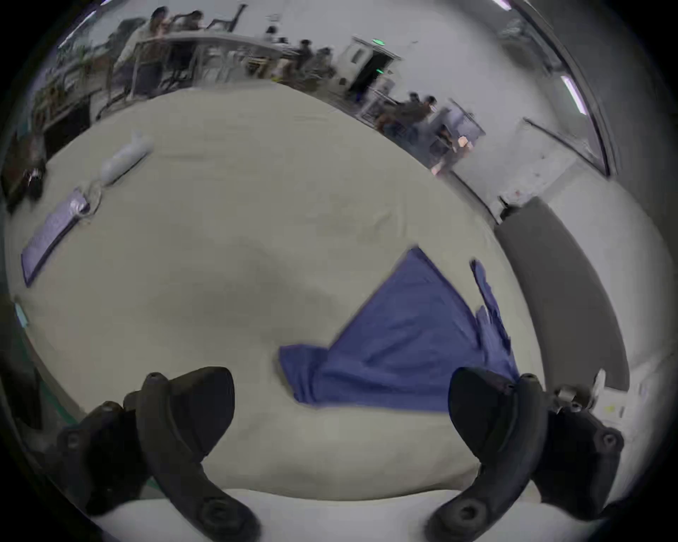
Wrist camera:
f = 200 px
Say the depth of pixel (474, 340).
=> 41.4 cm
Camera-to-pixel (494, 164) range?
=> 519.9 cm
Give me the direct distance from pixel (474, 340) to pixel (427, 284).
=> 20.1 cm
